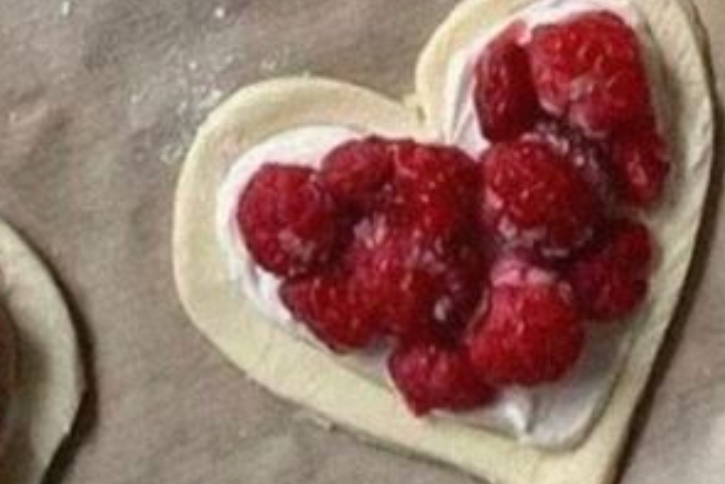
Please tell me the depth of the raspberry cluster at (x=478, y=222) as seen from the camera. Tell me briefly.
74.2 centimetres, roughly.

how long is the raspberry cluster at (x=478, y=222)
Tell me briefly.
It comes to about 7.3 centimetres.

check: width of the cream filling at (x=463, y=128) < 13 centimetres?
yes

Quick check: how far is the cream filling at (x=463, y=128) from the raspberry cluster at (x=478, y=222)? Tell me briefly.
1.7 centimetres or so.

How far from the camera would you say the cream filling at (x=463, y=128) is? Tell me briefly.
It's about 74.8 centimetres away.

